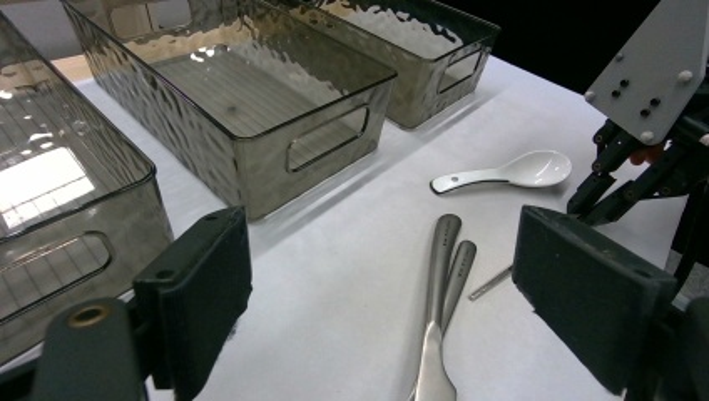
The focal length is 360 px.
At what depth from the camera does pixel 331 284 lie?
0.777 ft

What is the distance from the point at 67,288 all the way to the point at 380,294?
0.171 metres

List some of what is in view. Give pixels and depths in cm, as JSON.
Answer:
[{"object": "knife", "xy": [459, 268], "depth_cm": 25.7}, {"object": "fork", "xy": [433, 351], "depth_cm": 20.2}]

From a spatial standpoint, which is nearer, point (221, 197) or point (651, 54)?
point (651, 54)

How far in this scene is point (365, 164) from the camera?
0.327 metres

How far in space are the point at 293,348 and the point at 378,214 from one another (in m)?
0.122

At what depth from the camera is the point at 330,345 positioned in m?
0.210

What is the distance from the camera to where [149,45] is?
38.5 cm

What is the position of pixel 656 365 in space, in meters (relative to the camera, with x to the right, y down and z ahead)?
(0.052, 0.028, 0.062)

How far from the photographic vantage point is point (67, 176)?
0.869 feet

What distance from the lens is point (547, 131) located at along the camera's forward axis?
0.413m

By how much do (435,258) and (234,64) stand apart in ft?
1.049

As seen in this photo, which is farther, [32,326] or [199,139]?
[199,139]

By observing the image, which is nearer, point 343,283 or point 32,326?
point 32,326

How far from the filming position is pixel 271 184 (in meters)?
0.250

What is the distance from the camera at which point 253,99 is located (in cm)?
37.1

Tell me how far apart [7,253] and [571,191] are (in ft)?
1.306

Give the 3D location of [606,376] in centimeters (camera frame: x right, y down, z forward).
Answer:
(4.8, 3.4, 6.9)
